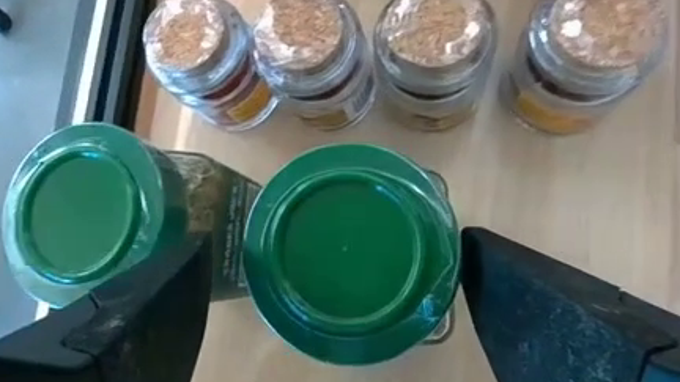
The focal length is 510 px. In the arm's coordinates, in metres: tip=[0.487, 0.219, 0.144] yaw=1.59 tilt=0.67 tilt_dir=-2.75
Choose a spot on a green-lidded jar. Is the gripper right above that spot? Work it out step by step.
Green-lidded jar: pixel (347, 252)
Going straight down, the gripper lands at: (340, 250)
Gap right in the picture ≈ 0.003 m
Gap up in the picture ≈ -0.001 m
Picture right, in the arm's axes = (cos(yaw), sin(yaw)) = (cos(1.59), sin(1.59)) = (-0.019, 1.000)
Picture up, in the arm's axes = (-sin(yaw), cos(yaw)) = (-1.000, -0.019)
Move = gap right * picture right + gap up * picture up = 0.003 * (-0.019, 1.000) + (-0.001) * (-1.000, -0.019) = (0.001, 0.003) m
New position = tip + move = (0.487, 0.219) + (0.001, 0.003) = (0.488, 0.222) m
Distance to move = sqrt(0.001^2 + 0.003^2) = 0.003 m
Lined up (within 0.02 m)? 0.003 < 0.02, so yes
